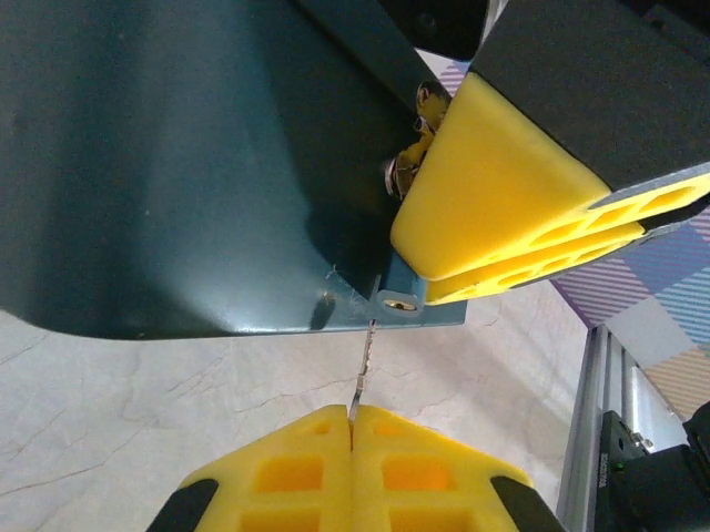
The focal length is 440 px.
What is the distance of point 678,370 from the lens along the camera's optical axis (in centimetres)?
60.7

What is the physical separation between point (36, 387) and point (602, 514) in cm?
38.4

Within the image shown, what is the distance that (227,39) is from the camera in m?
0.063

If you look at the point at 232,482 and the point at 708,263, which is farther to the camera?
the point at 708,263

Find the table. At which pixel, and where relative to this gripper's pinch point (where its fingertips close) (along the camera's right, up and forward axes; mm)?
(155, 399), offset (-80, -19, 86)

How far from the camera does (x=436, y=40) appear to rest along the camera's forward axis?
6.43 inches

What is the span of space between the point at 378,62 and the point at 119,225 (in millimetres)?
60

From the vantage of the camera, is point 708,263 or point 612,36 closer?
point 612,36

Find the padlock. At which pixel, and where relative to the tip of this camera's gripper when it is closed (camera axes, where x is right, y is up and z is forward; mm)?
(396, 299), offset (10, 28, 3)

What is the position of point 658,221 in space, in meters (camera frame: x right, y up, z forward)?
(0.077, 0.012, 0.107)

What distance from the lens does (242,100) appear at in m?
0.067

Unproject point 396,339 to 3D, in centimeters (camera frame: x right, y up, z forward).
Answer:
(3.3, -5.0, 30.3)

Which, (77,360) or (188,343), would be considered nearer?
(77,360)

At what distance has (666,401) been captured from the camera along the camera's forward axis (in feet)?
1.986

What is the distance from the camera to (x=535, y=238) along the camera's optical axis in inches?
3.11

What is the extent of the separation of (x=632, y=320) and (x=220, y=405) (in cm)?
62.9

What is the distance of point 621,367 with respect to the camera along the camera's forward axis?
577 millimetres

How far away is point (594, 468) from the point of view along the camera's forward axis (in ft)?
1.236

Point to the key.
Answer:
[361,376]

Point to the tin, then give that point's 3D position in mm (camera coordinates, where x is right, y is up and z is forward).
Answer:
(168, 166), at (-25, 14, 60)

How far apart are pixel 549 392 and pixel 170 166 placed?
0.426 metres
